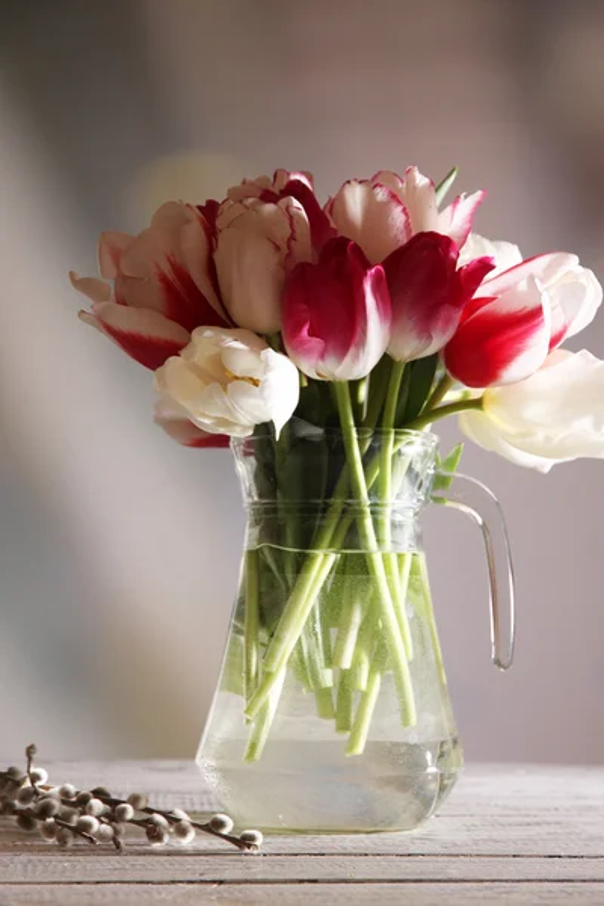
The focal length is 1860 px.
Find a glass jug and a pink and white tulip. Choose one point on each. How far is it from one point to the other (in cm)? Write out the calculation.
Glass jug: pixel (342, 640), depth ≈ 87.2 cm
Pink and white tulip: pixel (154, 286), depth ≈ 89.3 cm
Offset in the image plane ≈ 19.0 cm
Depth offset = 89.3 - 87.2 = 2.1 cm
Straight-line distance = sqrt(offset in the image plane^2 + depth offset^2) = sqrt(19.0^2 + 2.1^2) = 19.1 cm
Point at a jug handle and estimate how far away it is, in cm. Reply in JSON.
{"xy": [494, 553], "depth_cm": 95.3}
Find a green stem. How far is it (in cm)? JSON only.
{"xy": [375, 557], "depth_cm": 88.2}
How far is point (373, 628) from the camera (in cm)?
87.9
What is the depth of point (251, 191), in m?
0.888
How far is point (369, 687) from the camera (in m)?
0.871
